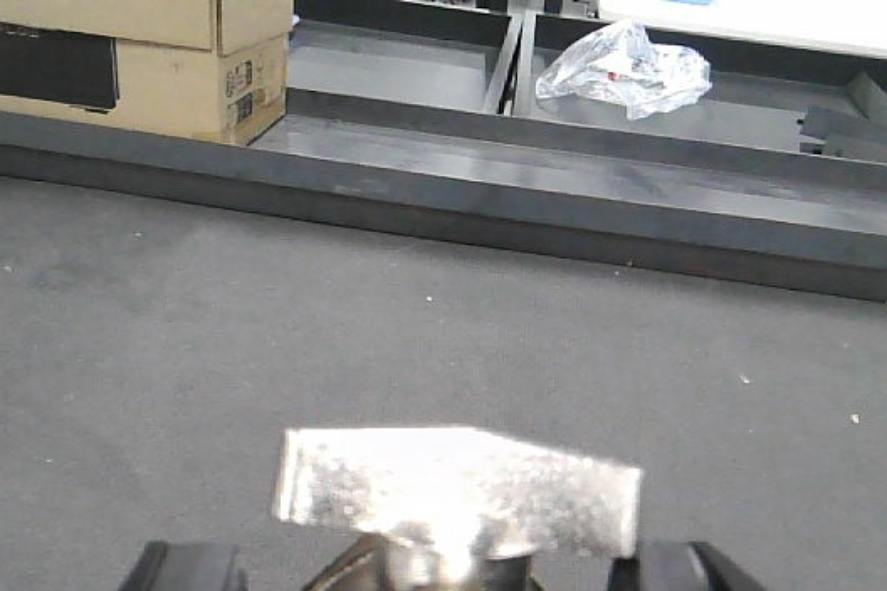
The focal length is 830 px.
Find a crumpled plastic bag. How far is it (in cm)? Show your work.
Location: (624, 66)
Opposite edges: (560, 55), (711, 88)
Apparent size = sqrt((711 - 560)^2 + (88 - 55)^2) = 155 px
Actual size ≈ 29.9 cm
Depth = focal length * actual size / apparent size = 830 * 29.9 / 155 = 160.1 cm
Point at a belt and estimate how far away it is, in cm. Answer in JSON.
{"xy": [141, 336], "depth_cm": 74.9}
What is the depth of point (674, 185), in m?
1.087
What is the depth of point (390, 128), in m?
1.142
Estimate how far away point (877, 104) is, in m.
1.807
